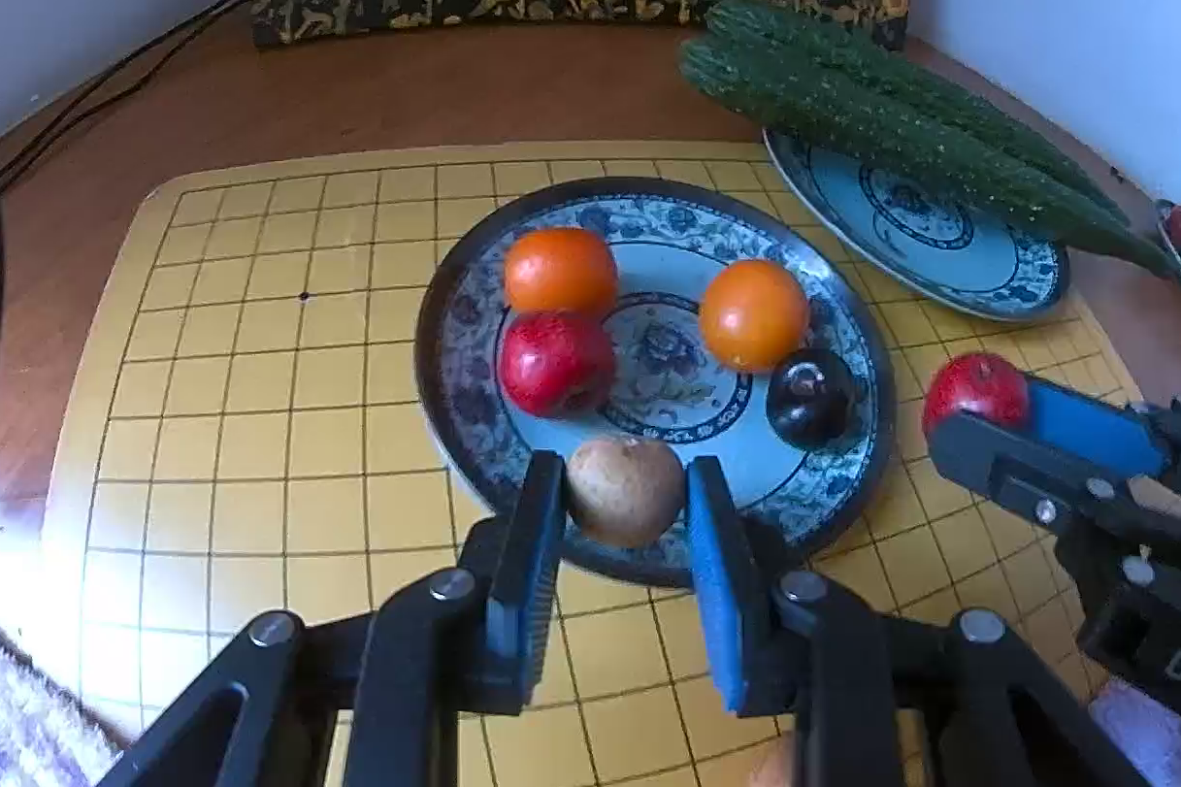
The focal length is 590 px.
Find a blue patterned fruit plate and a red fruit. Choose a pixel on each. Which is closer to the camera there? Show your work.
Blue patterned fruit plate: at (672, 236), depth ~ 22.3 cm
Red fruit: at (554, 362), depth ~ 15.1 cm
Depths: 15.1 < 22.3
Closer: red fruit
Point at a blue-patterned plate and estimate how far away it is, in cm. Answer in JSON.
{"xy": [959, 257], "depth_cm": 25.0}
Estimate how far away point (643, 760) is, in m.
0.114
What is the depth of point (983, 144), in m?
0.238
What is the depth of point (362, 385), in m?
0.169
